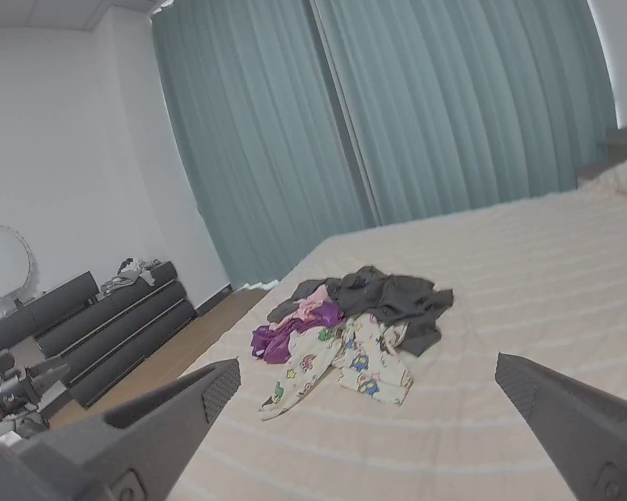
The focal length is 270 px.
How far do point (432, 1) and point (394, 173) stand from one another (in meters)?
1.13

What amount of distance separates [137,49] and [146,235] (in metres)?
1.70

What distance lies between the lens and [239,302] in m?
2.45

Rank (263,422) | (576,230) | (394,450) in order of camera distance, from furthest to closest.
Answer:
(576,230) > (263,422) > (394,450)

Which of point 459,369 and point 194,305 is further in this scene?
point 194,305

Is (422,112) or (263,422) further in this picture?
(422,112)

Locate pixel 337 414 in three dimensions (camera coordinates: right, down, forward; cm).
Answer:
(3.5, 30.6, 46.5)

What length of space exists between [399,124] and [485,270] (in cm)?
116.8

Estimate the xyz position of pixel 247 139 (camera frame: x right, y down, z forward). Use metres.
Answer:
(-0.534, -0.854, 2.015)

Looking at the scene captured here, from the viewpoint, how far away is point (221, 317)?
223.3cm

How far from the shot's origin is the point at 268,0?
1.50m

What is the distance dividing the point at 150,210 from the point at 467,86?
2490mm

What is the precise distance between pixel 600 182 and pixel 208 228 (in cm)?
293.5

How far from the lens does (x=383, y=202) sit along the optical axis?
175.4 cm

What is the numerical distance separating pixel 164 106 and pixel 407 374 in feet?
9.21

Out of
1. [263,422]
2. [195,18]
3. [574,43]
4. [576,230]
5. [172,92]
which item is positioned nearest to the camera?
[263,422]

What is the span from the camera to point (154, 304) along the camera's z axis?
200.4 centimetres

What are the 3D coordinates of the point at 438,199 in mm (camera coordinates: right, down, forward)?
(792, -323, 1585)

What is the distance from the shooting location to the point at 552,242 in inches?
26.33

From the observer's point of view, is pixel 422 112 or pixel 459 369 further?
pixel 422 112

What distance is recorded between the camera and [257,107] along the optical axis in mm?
1874

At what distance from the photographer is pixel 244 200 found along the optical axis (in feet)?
7.40

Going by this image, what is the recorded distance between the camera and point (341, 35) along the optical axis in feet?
4.66
